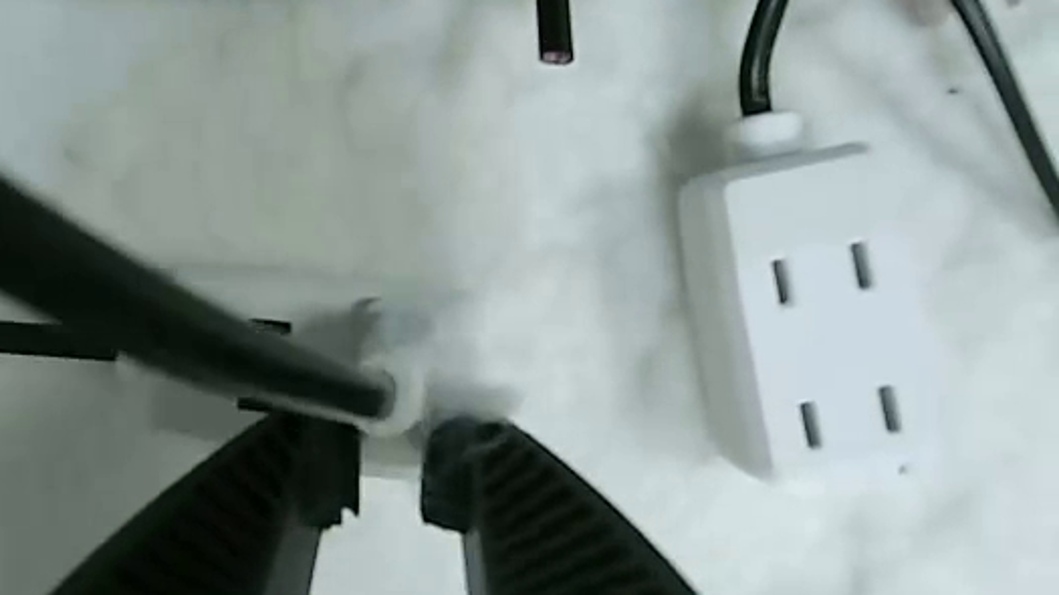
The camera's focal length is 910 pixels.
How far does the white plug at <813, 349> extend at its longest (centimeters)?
Best guess, 6.0 cm.
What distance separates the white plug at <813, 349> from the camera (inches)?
Its depth is about 5.8 in.
